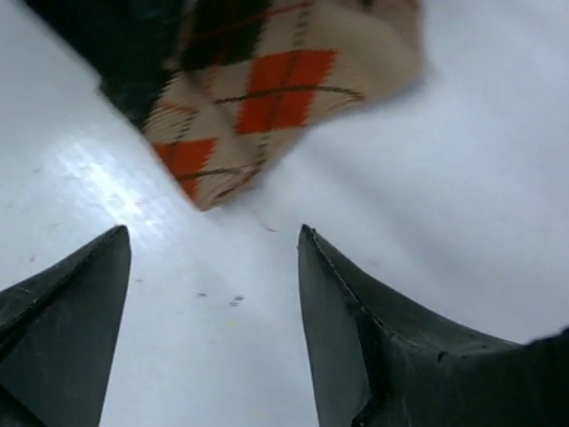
From the hand's current position, the partly argyle sock is to the right.
Moving straight along its axis, the tool tip reaches the level of the partly argyle sock after four inches.
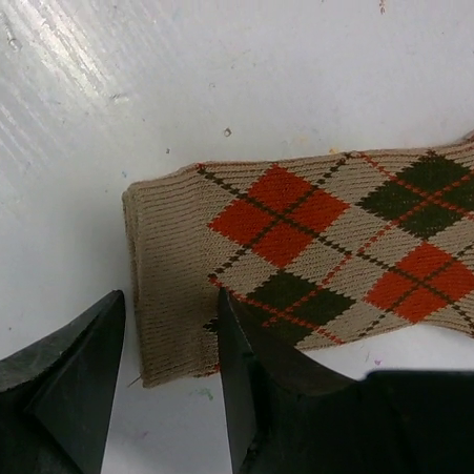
From the hand's current position, the partly argyle sock is to the right.
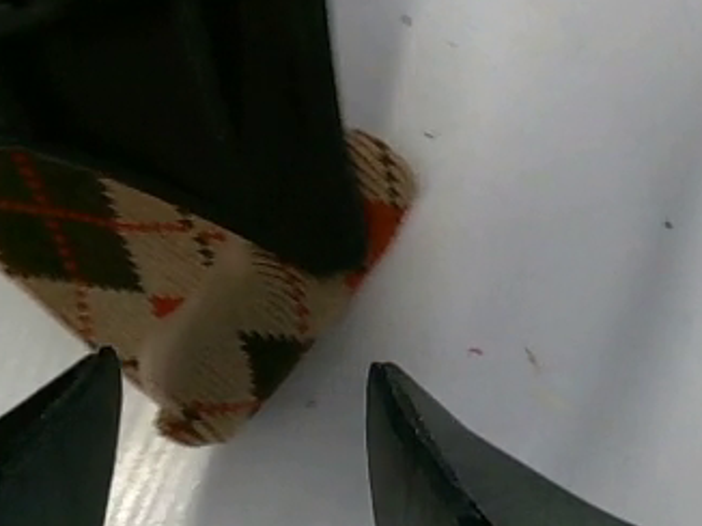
From the hand's current position, the partly argyle sock is to the left.
